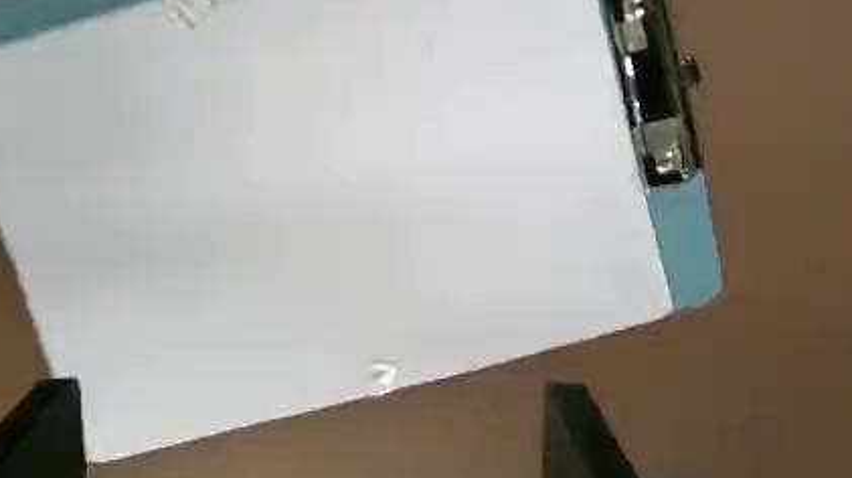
[request] How far forward of the tool tip is the paper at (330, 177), along the tool axis? (Unit: mm)
[reply] About 215 mm
